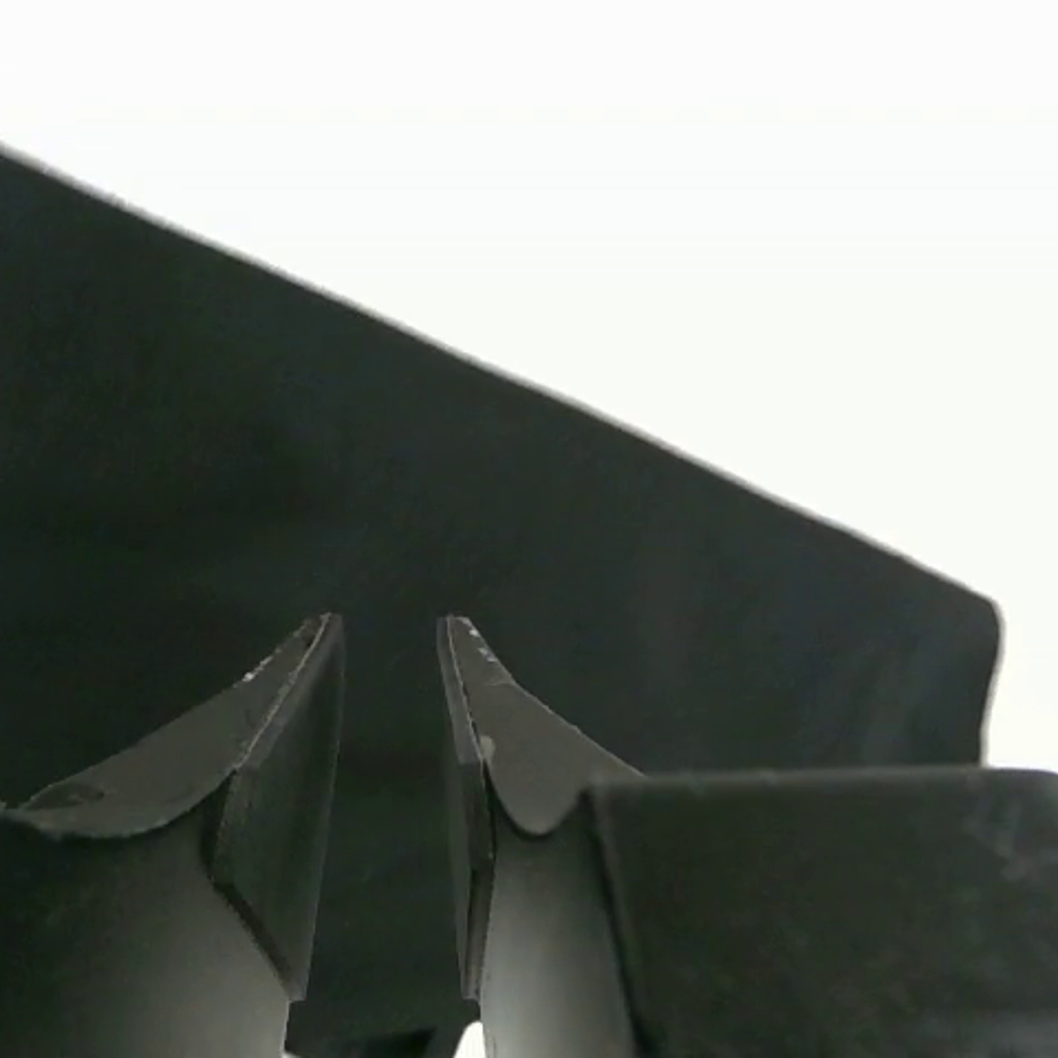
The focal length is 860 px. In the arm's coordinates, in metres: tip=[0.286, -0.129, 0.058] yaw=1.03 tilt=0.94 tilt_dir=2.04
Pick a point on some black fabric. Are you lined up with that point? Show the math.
Black fabric: pixel (115, 452)
Going straight down, the gripper lands at: (263, 596)
Error right in the image ≈ -0.031 m
Error up in the image ≈ 0.032 m
Image right, in the arm's axes = (cos(yaw), sin(yaw)) = (cos(1.03), sin(1.03)) = (0.515, 0.857)
Image up, in the arm's axes = (-sin(yaw), cos(yaw)) = (-0.857, 0.515)
Move = error right × image right + error up × image up = -0.031 × (0.515, 0.857) + 0.032 × (-0.857, 0.515) = (-0.043, -0.010) m
New position = tip + move = (0.286, -0.129) + (-0.043, -0.010) = (0.243, -0.139) m
Distance to move = √((-0.043)² + (-0.010)²) = 0.044 m
Lined up (within 0.02 m)? 0.044 ≥ 0.02, so no
